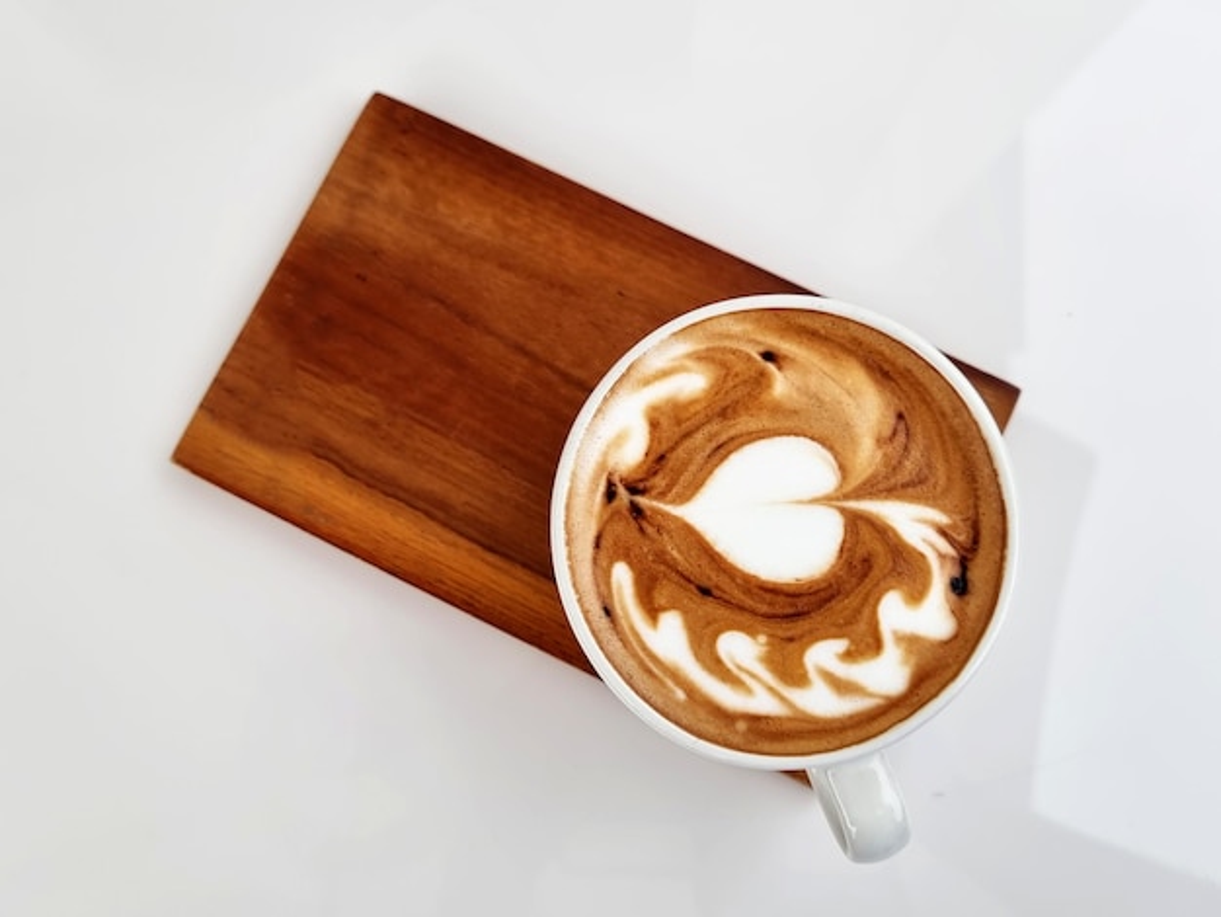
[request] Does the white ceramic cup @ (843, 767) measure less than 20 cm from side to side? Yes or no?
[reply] yes
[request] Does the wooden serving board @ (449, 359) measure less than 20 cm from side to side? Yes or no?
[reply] yes
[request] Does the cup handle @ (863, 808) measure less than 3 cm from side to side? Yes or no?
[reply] yes
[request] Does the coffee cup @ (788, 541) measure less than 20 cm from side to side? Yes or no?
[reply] yes
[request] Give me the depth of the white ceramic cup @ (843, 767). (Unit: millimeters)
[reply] 396 mm
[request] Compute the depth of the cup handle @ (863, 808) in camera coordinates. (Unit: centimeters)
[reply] 39.4 cm
